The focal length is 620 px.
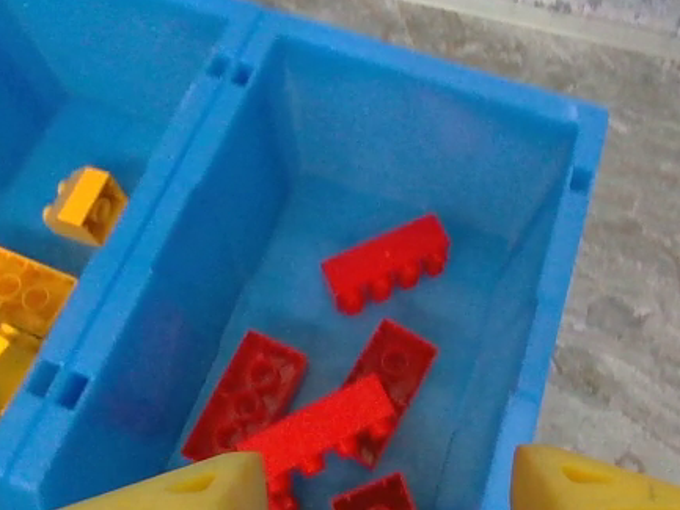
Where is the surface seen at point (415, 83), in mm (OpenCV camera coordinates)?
(32, -72, 255)

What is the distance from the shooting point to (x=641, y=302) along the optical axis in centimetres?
32.6

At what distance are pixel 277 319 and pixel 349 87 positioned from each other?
0.413 feet

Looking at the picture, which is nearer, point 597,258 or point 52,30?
point 52,30

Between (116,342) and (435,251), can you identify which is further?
(435,251)

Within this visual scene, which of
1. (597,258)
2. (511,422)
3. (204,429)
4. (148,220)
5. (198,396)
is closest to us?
(511,422)

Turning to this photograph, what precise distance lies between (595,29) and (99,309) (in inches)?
14.62

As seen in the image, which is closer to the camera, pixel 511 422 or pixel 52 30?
pixel 511 422

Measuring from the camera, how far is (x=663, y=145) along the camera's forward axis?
363mm

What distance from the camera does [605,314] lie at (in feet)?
1.063

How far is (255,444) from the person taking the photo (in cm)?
24.8

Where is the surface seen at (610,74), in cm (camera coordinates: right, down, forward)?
(17.6, -11.8, 38.4)

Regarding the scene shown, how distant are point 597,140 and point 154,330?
0.188m

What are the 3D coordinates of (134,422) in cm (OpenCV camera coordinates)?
(-8.0, 6.6, 24.7)

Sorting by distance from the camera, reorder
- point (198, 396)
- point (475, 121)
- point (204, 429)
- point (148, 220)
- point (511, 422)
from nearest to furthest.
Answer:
point (511, 422) < point (148, 220) < point (475, 121) < point (204, 429) < point (198, 396)

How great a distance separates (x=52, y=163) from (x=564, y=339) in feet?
0.998

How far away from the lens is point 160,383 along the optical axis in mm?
261

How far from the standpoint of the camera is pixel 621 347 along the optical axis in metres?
0.317

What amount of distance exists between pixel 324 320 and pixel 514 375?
132mm

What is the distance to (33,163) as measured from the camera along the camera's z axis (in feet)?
1.194

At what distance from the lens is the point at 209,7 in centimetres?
26.4

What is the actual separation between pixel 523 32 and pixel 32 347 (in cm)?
34.1

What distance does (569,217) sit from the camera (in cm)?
22.5
